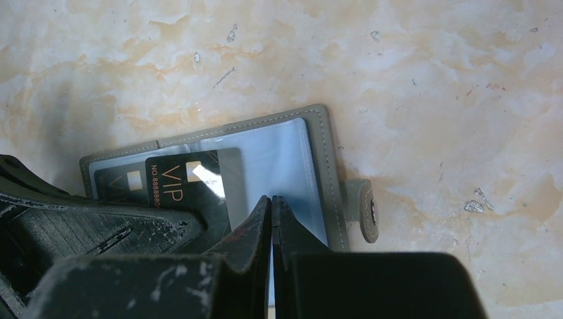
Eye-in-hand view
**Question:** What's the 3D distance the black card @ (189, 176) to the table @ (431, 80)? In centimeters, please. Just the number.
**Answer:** 13.8

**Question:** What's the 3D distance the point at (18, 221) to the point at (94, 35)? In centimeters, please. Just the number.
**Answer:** 12.5

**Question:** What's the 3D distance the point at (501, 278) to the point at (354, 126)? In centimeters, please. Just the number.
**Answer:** 9.8

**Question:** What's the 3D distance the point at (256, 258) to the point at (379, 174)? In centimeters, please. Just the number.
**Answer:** 9.3

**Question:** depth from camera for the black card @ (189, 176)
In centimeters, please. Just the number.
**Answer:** 16.6

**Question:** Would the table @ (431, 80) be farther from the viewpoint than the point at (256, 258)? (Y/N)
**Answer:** Y.

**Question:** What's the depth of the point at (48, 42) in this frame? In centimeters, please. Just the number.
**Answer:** 19.9

